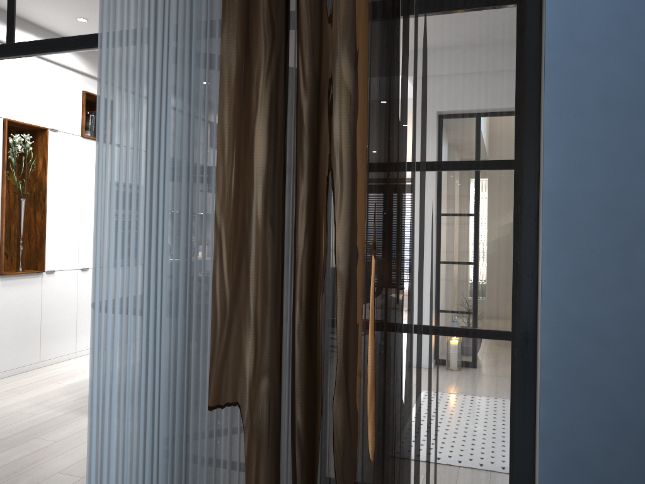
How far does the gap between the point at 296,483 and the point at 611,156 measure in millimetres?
1335

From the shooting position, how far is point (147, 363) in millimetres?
1772

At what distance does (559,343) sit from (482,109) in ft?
2.50

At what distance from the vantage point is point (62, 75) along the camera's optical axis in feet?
19.0

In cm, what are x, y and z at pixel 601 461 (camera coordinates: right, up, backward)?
(85, -71, -169)

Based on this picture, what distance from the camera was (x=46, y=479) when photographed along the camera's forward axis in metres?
3.10

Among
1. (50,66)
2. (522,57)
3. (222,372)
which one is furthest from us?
(50,66)

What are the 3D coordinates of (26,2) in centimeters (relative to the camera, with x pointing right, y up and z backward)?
(-121, 92, -228)

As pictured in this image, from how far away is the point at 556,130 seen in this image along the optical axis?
1.75 m

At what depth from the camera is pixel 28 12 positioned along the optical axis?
2.28 metres

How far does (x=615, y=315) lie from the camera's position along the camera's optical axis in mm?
1690

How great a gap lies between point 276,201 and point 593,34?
111cm

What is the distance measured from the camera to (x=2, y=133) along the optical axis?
5106 mm

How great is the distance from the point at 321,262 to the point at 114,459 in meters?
0.97

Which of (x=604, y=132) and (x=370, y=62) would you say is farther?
(x=604, y=132)

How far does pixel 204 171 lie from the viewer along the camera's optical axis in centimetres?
169

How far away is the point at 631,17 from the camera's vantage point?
169cm

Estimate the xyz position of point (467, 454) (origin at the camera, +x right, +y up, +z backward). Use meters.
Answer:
(0.44, -0.69, -1.71)

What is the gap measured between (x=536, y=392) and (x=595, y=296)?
1.16 ft

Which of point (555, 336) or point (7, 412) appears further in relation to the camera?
point (7, 412)

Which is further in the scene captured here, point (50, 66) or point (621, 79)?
point (50, 66)

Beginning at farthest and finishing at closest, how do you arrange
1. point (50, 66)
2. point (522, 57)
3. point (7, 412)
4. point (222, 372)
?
point (50, 66) > point (7, 412) > point (522, 57) > point (222, 372)

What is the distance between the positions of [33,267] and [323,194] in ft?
16.5
